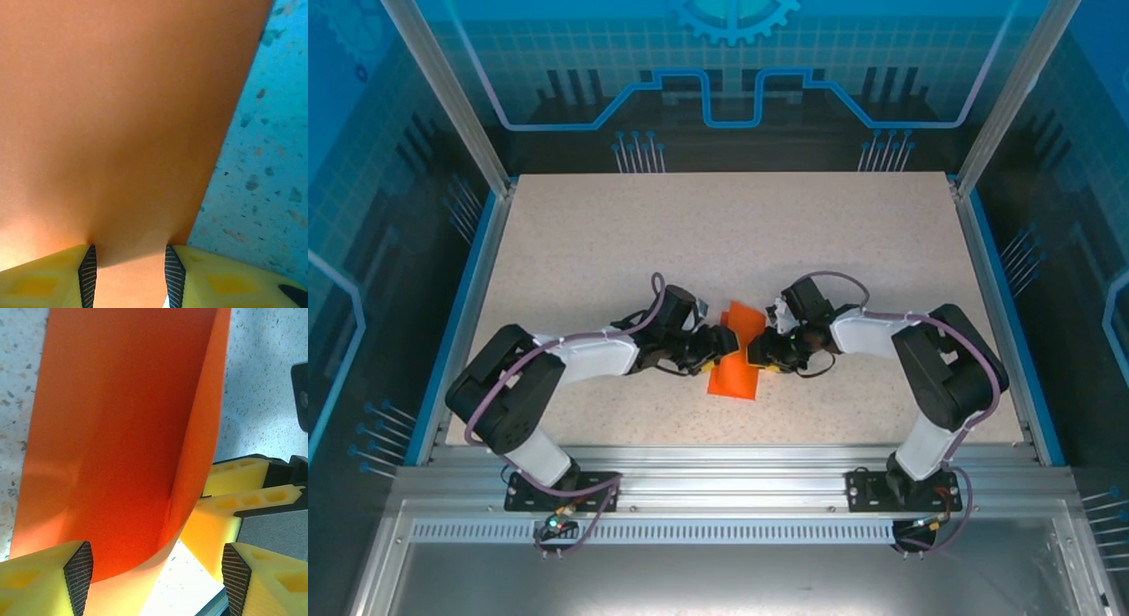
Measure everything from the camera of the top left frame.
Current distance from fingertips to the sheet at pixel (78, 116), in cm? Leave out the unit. 5
